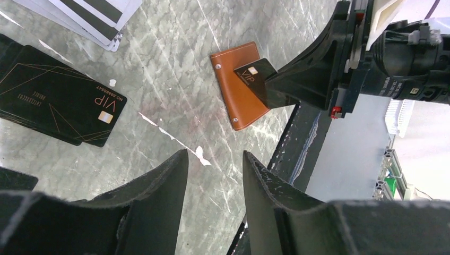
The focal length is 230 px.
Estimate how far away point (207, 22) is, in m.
0.28
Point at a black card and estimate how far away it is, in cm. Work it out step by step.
Position in the image: (66, 104)
Opposite edges: (42, 130), (74, 70)
Size in the image = √((74 - 42)² + (130 - 70)²) = 68 px
True size ≈ 5.6 cm
Depth = focal length · true size / size in the image = 230 · 5.6 / 68 = 18.9 cm
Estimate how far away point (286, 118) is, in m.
0.40
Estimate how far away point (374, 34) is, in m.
0.17
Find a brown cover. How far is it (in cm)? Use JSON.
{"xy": [245, 108], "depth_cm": 31.7}
